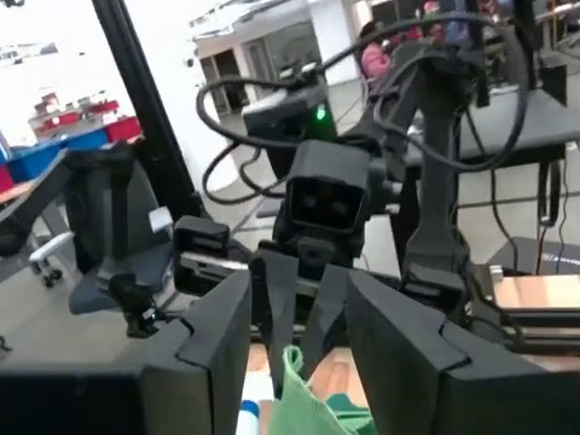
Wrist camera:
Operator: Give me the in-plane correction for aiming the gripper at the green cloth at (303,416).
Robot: 0.7 cm to the right, then 7.8 cm down
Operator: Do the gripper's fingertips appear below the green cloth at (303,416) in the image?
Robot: no
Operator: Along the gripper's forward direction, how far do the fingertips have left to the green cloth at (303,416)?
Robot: 2.8 cm
